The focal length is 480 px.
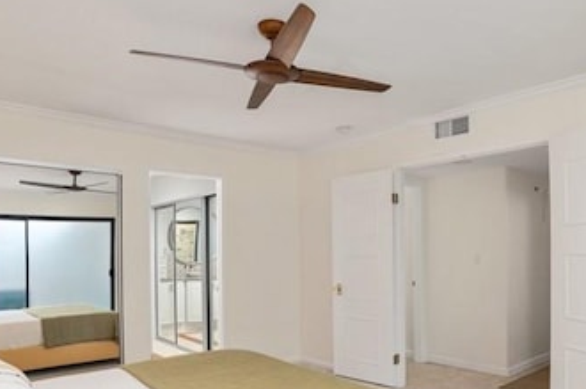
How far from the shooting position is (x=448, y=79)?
11.0ft

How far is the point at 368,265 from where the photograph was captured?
15.3ft

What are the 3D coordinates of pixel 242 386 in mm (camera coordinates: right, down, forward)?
(-248, 993, 2424)

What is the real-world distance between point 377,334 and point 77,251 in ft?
9.15

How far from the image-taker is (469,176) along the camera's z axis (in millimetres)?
5206

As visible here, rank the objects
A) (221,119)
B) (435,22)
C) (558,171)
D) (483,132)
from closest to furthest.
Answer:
1. (435,22)
2. (558,171)
3. (483,132)
4. (221,119)

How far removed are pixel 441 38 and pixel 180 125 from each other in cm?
275

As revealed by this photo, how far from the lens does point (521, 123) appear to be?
356 cm

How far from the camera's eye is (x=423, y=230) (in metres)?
5.66

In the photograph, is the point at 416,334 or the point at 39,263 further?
the point at 416,334

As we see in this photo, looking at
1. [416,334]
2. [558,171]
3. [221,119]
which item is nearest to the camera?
[558,171]

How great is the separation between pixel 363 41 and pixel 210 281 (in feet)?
13.0

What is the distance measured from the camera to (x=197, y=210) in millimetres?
6245

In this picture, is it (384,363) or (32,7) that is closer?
(32,7)

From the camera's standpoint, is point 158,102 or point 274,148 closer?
point 158,102

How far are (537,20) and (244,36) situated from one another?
5.23ft

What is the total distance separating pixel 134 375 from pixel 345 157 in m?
3.21

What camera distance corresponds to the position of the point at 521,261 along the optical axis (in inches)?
192

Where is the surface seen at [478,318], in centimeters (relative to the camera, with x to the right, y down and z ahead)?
(207, 138, 491)

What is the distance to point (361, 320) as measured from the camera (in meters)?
4.69

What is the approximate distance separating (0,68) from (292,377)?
272cm

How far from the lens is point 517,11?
242cm

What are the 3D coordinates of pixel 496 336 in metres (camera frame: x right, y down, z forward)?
(2.19, 1.52, 4.68)
